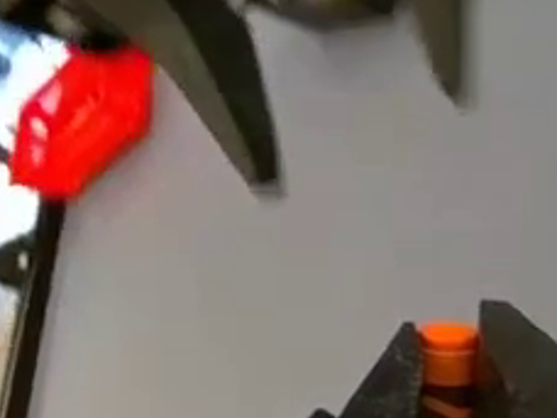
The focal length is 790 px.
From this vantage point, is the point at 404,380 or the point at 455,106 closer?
the point at 404,380

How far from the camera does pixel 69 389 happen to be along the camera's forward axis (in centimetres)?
62.3

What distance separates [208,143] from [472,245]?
288mm

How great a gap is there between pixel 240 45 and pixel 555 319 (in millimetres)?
183

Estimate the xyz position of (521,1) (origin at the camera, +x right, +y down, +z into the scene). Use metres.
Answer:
(0.131, -0.111, 0.411)

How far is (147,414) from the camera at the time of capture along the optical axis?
52.8 centimetres

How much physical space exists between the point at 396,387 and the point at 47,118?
769mm

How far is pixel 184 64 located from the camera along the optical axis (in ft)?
0.730

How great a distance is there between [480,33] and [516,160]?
93 mm

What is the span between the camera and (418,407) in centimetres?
7.3

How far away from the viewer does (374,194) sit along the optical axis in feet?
1.448

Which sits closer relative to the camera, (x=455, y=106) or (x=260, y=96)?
(x=260, y=96)

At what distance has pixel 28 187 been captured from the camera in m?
0.745

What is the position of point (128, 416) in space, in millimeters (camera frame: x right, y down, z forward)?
(-99, 140, 544)

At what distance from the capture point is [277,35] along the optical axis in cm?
59.8

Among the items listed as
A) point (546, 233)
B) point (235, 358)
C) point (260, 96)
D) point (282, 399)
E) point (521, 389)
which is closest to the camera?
point (521, 389)

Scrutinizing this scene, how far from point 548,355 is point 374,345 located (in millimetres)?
316

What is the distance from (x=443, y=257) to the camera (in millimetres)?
384

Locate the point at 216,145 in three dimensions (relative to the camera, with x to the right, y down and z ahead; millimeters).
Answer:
(-45, -48, 602)

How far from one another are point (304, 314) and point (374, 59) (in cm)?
16.6

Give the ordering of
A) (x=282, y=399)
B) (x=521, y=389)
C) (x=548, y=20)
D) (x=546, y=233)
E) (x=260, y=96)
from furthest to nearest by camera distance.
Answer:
(x=282, y=399)
(x=548, y=20)
(x=546, y=233)
(x=260, y=96)
(x=521, y=389)

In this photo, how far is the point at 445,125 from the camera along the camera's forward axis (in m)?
0.419

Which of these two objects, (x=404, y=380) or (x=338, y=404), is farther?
(x=338, y=404)
